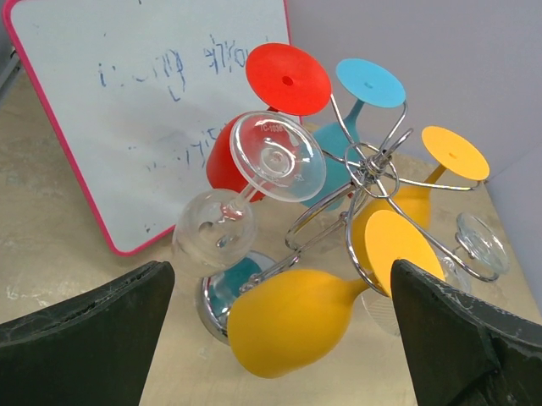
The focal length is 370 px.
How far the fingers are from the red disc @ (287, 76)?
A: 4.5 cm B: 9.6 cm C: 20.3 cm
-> C: 20.3 cm
